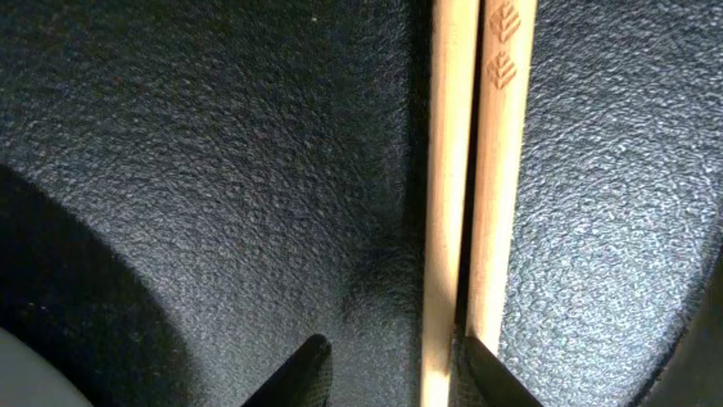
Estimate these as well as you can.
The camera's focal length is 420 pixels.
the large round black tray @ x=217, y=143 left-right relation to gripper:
left
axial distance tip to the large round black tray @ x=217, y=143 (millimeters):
6
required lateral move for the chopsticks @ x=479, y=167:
right
